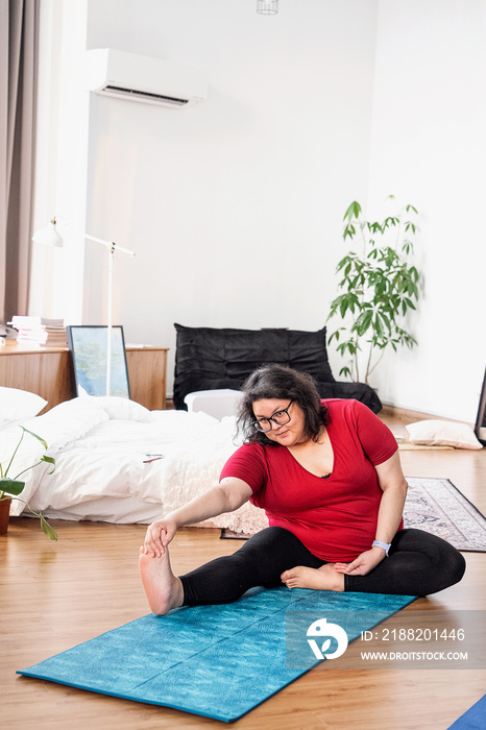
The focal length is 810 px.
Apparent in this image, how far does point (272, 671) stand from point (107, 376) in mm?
3145

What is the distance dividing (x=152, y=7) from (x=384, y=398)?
3649mm

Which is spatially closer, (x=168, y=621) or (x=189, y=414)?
(x=168, y=621)

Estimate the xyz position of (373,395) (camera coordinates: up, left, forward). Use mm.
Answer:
(-234, -995, 6121)

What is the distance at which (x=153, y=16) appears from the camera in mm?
6055

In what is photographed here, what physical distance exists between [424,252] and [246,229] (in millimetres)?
1473

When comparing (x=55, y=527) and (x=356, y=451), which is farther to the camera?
(x=55, y=527)

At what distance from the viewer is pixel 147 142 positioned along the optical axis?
20.1ft

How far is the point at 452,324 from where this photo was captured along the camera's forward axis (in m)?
6.28

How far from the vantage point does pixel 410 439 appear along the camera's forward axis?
5625 mm

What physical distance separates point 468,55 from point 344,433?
15.6 feet

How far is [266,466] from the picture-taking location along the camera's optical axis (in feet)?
7.95

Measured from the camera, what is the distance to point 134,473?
128 inches

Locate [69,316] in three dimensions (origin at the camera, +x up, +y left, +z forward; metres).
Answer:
(0.36, 1.29, 5.99)

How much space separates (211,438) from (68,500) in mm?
772

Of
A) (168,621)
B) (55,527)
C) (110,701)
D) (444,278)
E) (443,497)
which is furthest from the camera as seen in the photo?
(444,278)

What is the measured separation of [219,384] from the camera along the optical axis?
5.79m

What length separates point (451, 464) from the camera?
16.2 feet

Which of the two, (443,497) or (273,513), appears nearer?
(273,513)

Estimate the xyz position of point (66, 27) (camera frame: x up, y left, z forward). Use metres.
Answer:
(2.42, 1.27, 5.79)

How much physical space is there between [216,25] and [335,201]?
5.78 feet

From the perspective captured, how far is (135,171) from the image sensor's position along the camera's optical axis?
6113 mm

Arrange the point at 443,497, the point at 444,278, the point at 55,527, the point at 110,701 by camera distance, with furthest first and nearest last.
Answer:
the point at 444,278 > the point at 443,497 > the point at 55,527 > the point at 110,701
